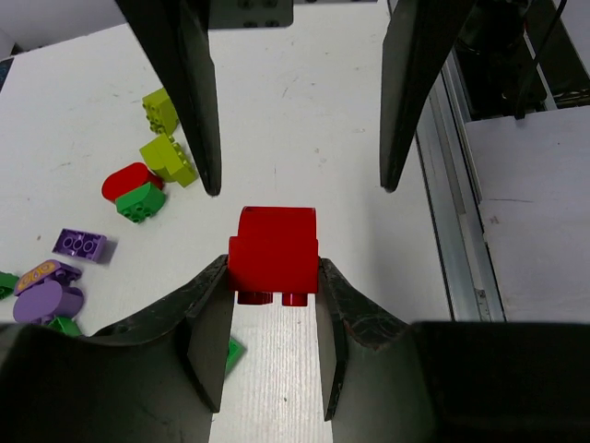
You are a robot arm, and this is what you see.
Is pixel column 74, row 124 further back in the scene than pixel column 197, row 128? True or false?

True

Which is closest to the camera between pixel column 558, row 29 and pixel column 39, row 24? Answer in a sentence.

Comparing pixel column 558, row 29 and pixel column 39, row 24, the smaller distance from the camera belongs to pixel column 558, row 29.

How far from pixel column 293, row 218 is pixel column 558, row 29? Use centimeters. Answer in a sentence.

The actual distance between pixel column 558, row 29 and pixel column 293, row 218 is close to 44.1 cm.

Between pixel column 386, row 252 and pixel column 293, row 218, which is nearer the lens? Answer in a sentence.

Out of pixel column 293, row 218 and pixel column 386, row 252, closest to the camera is pixel column 293, row 218.

